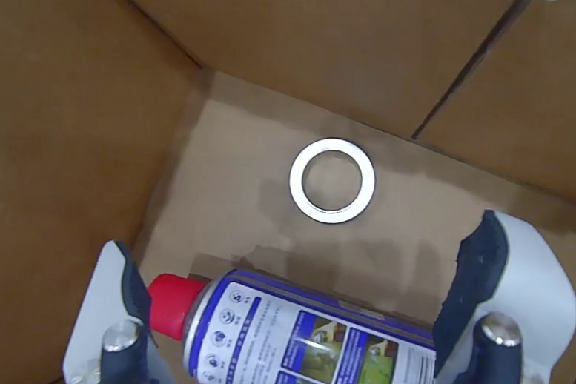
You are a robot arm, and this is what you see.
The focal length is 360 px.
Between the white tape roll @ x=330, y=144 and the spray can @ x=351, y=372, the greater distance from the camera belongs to the white tape roll.
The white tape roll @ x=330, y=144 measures 5 cm across.
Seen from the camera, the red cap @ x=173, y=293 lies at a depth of 19 cm.
